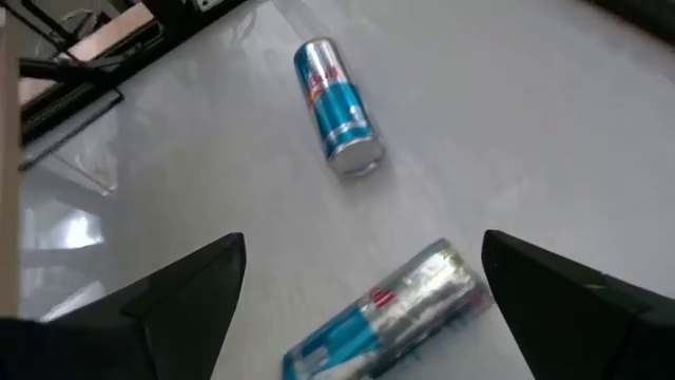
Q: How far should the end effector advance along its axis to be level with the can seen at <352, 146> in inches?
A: 7 inches or so.
